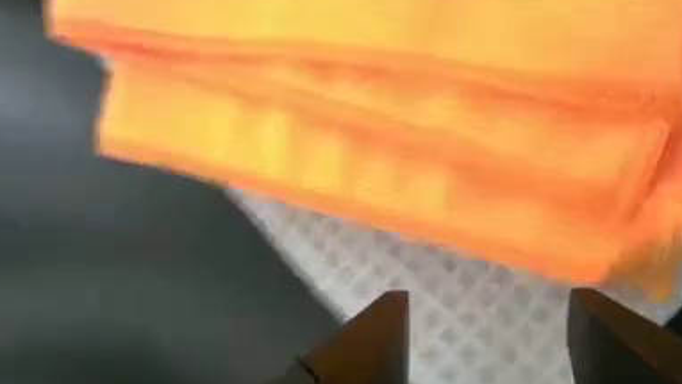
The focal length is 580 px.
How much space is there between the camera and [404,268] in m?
0.156

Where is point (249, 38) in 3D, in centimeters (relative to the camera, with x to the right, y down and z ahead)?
(-2.5, -4.3, 16.9)

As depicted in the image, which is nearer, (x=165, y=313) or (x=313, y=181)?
(x=313, y=181)

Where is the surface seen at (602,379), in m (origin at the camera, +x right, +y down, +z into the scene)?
(0.039, 0.028, 0.081)

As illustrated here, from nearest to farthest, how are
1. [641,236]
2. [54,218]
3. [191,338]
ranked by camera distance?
1. [641,236]
2. [191,338]
3. [54,218]

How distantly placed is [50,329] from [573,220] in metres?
0.264

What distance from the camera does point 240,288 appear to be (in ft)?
0.699

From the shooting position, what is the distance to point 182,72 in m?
0.188

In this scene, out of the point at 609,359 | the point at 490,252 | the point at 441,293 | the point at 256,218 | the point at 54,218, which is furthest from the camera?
the point at 54,218

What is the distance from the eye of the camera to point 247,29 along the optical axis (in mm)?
169

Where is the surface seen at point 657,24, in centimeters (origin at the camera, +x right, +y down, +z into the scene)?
(5.8, -3.1, 9.8)

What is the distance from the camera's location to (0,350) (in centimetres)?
32.4

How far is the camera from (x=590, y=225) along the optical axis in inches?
4.29

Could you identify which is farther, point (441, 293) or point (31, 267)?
point (31, 267)

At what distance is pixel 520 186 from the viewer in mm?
119

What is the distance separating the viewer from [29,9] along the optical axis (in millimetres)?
300

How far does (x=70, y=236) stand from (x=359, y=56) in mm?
192

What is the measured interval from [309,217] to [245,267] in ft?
0.155

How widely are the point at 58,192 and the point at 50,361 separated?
81 millimetres

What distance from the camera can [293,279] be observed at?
0.198 metres

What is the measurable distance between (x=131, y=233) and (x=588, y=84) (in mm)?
201

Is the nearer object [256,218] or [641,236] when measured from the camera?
[641,236]

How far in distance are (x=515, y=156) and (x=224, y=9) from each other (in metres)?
0.099
